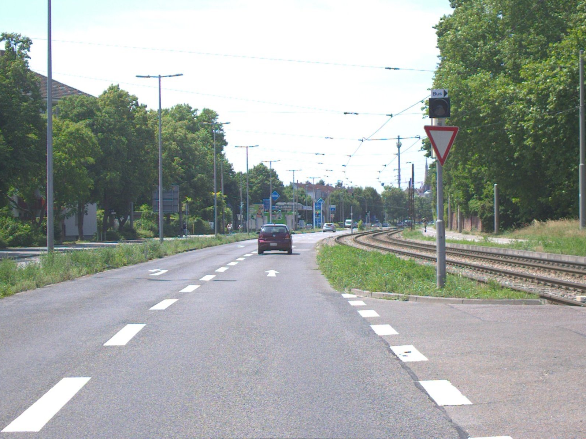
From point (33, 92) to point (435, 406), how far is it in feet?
230

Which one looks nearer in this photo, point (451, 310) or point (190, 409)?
point (190, 409)

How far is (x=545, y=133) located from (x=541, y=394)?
7002 centimetres

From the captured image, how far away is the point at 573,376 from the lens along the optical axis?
1134 centimetres

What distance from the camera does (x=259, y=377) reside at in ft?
39.6

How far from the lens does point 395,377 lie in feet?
38.9

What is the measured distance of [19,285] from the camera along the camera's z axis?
27.1 m

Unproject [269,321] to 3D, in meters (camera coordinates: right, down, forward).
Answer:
(-0.37, 1.54, 19.11)

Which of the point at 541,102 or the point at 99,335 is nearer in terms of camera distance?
the point at 99,335

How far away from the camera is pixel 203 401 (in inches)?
414

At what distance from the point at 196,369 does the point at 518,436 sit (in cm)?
507

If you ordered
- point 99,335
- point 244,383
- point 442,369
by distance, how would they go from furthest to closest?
1. point 99,335
2. point 442,369
3. point 244,383

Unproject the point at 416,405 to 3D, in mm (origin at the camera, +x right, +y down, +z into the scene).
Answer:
(986, 1481, 10053)

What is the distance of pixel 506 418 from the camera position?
9.27 metres

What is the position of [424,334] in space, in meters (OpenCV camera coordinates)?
(1.70, 1.48, 16.28)

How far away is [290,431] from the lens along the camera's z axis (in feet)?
29.4

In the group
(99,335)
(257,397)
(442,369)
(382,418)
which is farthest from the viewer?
(99,335)

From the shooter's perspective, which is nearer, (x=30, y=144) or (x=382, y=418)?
(x=382, y=418)

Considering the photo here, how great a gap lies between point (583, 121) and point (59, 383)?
68644 mm

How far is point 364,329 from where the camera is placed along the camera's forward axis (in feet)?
56.9

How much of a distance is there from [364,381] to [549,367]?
1.87 meters

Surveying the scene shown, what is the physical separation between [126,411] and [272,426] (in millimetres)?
1406

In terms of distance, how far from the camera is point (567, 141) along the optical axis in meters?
78.1
